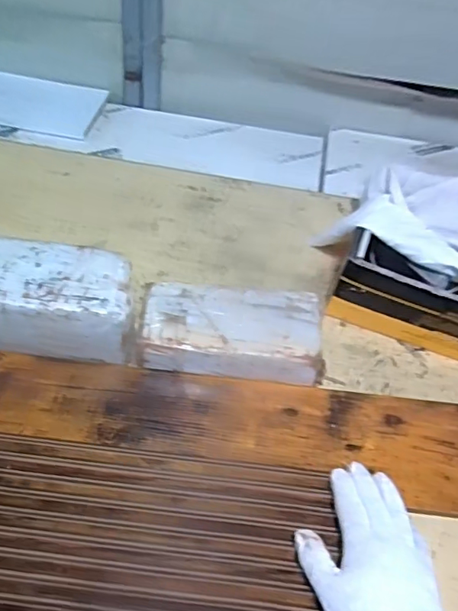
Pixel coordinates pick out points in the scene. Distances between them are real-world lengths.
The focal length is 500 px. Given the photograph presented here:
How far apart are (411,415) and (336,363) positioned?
0.107 metres

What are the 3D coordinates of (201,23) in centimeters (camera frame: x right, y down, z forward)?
(-5.6, -45.4, 94.3)

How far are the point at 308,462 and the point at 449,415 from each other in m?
0.184

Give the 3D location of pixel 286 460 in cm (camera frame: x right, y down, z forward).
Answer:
(6.0, 16.3, 51.1)

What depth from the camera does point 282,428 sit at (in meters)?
0.545

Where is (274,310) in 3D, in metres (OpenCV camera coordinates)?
(0.049, 0.011, 0.598)

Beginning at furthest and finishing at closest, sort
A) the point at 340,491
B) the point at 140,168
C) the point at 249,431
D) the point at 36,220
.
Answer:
the point at 140,168
the point at 36,220
the point at 249,431
the point at 340,491

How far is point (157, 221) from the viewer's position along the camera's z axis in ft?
2.553

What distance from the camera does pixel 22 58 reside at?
3.321 feet

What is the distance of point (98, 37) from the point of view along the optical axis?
98.8 centimetres

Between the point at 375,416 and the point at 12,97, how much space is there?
846 millimetres

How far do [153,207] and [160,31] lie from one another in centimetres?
32.8

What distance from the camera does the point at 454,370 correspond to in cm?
66.0

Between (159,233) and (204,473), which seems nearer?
(204,473)

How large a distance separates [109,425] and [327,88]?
30.77 inches

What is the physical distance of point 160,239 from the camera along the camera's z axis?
751 mm

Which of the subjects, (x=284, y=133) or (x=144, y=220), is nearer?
(x=144, y=220)

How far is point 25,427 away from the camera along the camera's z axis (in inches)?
19.54

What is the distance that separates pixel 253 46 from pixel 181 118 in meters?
0.165

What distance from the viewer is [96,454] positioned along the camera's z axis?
1.488 ft

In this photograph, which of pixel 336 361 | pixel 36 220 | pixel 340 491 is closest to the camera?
pixel 340 491

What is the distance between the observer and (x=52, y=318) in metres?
0.517

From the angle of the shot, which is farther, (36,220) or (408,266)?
(36,220)
